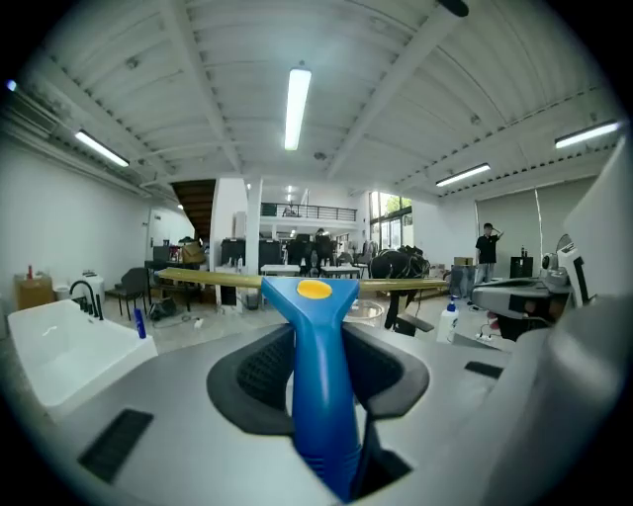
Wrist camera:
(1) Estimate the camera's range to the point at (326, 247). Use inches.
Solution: 136 inches.
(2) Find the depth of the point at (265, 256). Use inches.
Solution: 129 inches.
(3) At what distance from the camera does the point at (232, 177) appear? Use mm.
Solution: 2934 millimeters.
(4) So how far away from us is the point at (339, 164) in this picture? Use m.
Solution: 2.72 meters.
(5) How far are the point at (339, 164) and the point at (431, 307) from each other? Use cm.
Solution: 374 centimeters.
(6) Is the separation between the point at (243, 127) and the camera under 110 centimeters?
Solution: No.
